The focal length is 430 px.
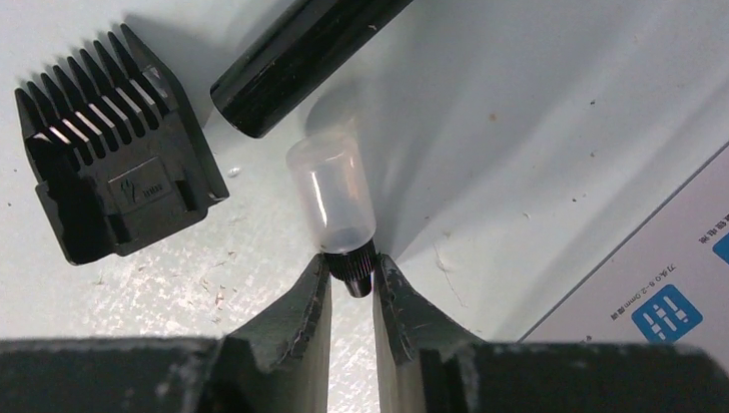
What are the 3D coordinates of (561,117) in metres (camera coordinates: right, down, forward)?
(0.057, -0.026, 0.127)

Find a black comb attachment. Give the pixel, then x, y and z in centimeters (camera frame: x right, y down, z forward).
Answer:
[117,142], at (-6.8, -1.8, 11.7)

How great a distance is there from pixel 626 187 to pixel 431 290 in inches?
2.85

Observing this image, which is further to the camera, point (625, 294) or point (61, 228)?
point (625, 294)

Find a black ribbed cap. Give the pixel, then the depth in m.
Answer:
(355, 269), 0.129 m

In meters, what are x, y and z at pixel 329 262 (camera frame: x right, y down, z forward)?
(-0.011, 0.017, 0.132)

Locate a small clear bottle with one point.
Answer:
[330, 191]

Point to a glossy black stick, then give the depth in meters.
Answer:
[318,40], 0.101 meters

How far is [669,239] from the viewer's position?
13.3cm

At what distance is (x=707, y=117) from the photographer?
0.422ft

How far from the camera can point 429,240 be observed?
147mm

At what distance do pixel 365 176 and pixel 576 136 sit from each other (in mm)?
64

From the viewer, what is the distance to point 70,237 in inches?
4.60

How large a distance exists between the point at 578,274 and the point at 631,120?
2.24 inches

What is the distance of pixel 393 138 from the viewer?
0.128 metres

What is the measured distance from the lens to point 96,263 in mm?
147

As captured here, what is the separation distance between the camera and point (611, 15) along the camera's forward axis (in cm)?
11.4

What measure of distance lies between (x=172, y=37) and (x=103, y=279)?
0.298 feet

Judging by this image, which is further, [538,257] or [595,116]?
[538,257]

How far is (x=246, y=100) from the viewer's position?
10.7cm

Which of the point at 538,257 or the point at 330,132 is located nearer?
the point at 330,132
